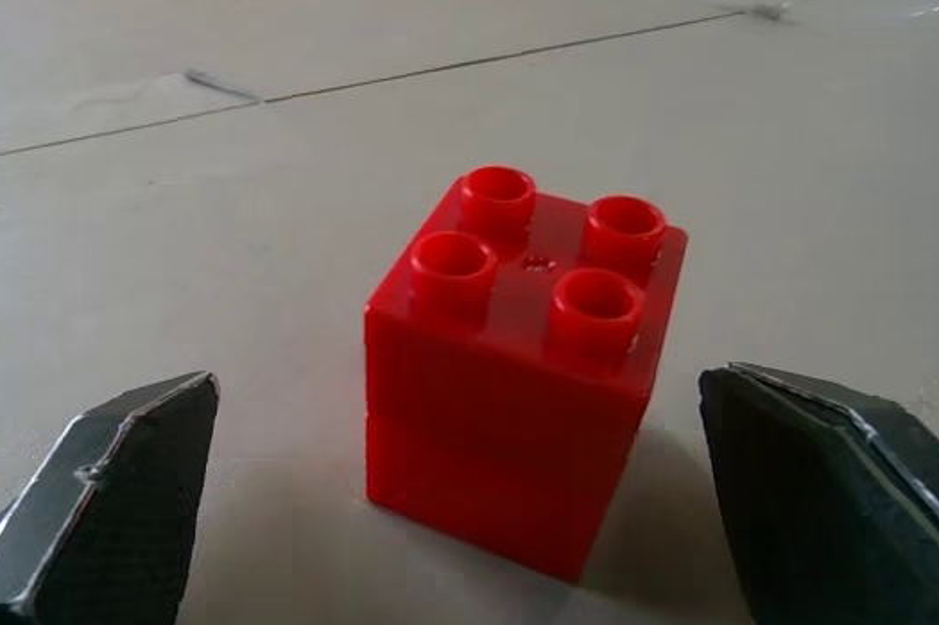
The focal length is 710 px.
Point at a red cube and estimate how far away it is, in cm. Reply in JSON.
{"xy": [524, 371], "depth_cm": 7.9}
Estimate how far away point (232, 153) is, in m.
0.178
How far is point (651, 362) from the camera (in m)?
0.080
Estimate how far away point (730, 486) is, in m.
0.083
